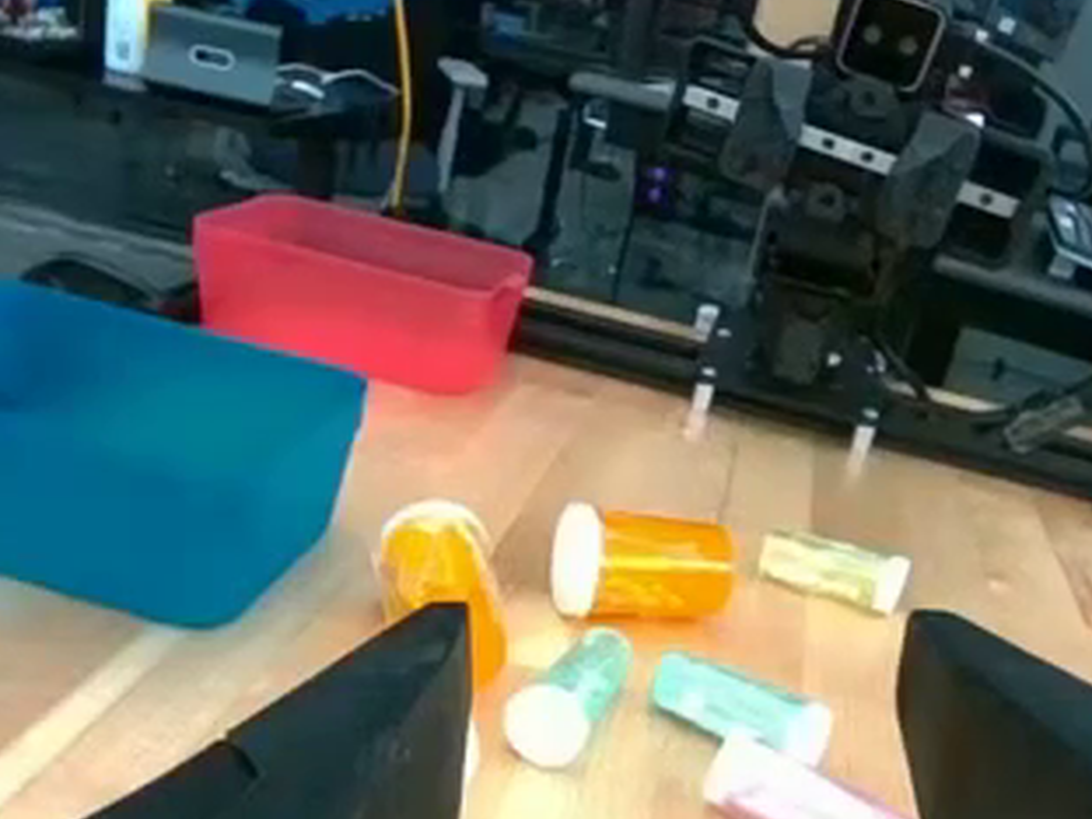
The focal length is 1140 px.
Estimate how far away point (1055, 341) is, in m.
1.11
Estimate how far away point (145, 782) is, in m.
0.33
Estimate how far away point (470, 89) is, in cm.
294.2
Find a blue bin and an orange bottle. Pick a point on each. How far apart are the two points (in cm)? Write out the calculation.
Blue bin: at (194, 435), depth ≈ 50.6 cm
Orange bottle: at (642, 565), depth ≈ 46.0 cm
Difference across the image ≈ 20.5 cm
Depth difference = 50.6 - 46.0 = 4.6 cm
Straight-line distance = √(difference across the image² + depth difference²) = √(20.5² + 4.6²) = 21.0 cm
